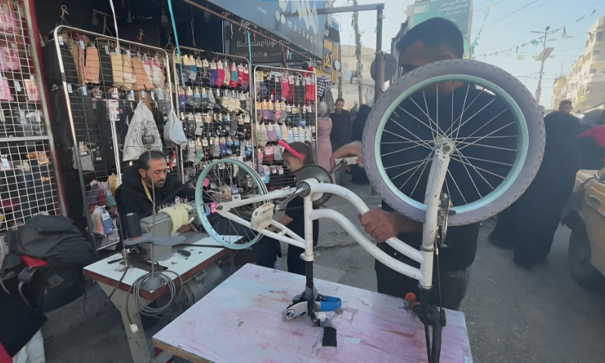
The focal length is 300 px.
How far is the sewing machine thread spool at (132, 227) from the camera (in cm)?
176.6
